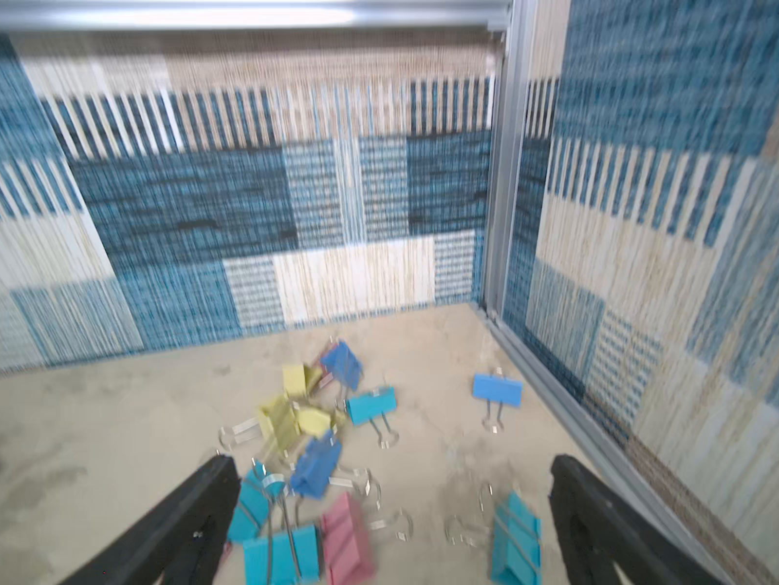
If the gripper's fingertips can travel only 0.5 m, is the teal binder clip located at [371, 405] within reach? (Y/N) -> Y
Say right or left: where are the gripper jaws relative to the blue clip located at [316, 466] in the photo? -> Right
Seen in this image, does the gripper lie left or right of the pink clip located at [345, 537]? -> Right
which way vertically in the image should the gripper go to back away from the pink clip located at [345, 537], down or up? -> Up
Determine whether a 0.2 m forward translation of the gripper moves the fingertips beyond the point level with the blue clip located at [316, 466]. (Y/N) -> Y
